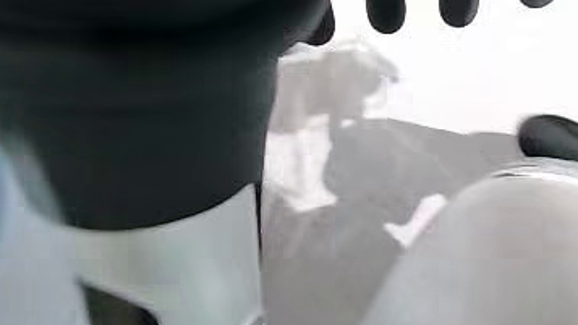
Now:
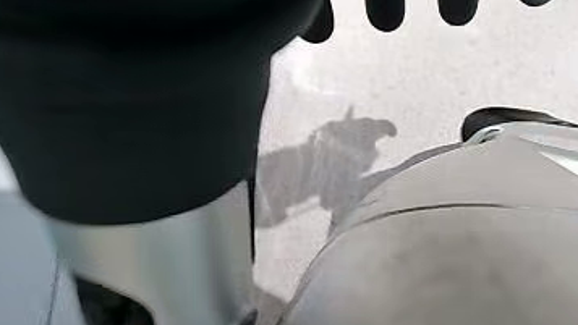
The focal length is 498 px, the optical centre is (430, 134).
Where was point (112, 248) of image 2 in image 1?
on the gripper
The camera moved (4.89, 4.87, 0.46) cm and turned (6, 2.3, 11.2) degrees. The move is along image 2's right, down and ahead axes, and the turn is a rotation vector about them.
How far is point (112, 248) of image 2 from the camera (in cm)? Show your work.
Same point in image 1: it moves with the camera, so can't triangulate
Estimated depth ~ 6.1 cm
